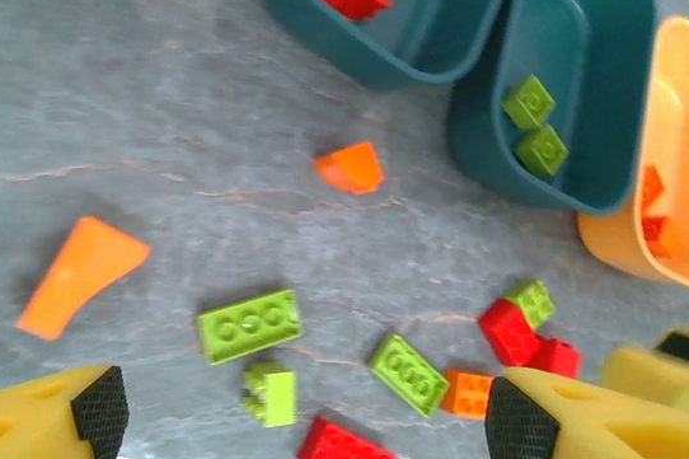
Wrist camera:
**Question:** Tell me how wide the green lego @ x=398, y=364 is. I need it in centimeters. A rough figure will do. Write numbers in words.
**Answer:** Three centimetres.

**Question:** Which is nearer in depth, the red lego @ x=336, y=453 or the orange lego @ x=98, y=254?
**Answer:** The orange lego.

